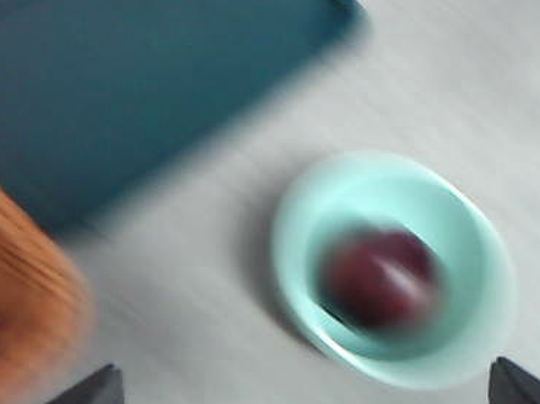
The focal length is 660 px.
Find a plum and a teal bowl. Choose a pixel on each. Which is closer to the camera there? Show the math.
Plum: pixel (380, 272), depth ≈ 33.5 cm
Teal bowl: pixel (351, 191), depth ≈ 38.0 cm
Compare the depths: 33.5 < 38.0
Answer: plum
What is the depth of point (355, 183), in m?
0.377
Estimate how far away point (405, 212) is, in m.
0.390
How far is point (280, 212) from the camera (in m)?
0.394
